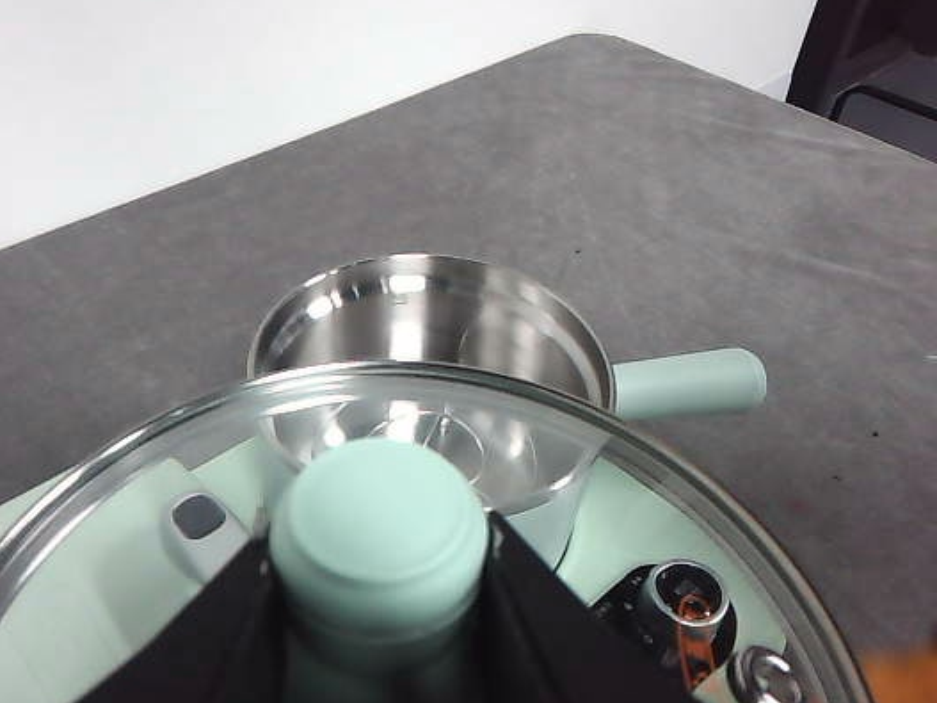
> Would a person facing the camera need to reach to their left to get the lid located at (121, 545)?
no
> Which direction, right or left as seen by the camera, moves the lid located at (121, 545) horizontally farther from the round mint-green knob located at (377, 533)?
left
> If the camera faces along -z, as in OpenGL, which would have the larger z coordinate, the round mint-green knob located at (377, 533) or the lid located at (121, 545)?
the round mint-green knob
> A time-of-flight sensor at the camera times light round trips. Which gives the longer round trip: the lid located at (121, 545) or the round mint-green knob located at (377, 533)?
the lid
